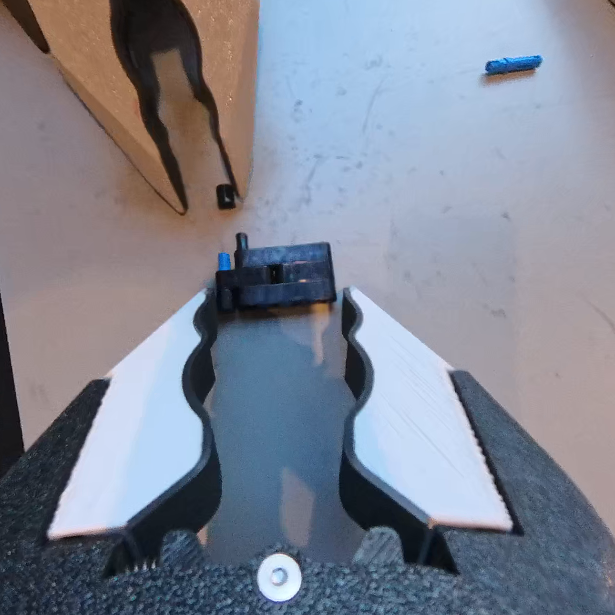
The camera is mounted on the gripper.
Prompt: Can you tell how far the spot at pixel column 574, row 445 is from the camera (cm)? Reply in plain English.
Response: Relative to the camera, the spot at pixel column 574, row 445 sits at a depth of 14.6 centimeters.

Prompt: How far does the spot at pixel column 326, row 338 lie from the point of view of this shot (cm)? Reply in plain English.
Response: The distance between the lens and the spot at pixel column 326, row 338 is 15.3 centimeters.

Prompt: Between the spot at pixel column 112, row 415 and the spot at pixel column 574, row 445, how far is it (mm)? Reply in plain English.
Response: The Euclidean distance from the spot at pixel column 574, row 445 to the spot at pixel column 112, row 415 measures 158 millimeters.

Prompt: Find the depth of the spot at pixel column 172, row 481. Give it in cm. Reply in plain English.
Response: The spot at pixel column 172, row 481 appears at a camera distance of 6.5 centimeters.

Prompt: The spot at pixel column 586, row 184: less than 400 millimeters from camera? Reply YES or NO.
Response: YES

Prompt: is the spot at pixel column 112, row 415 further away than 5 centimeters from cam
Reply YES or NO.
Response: YES

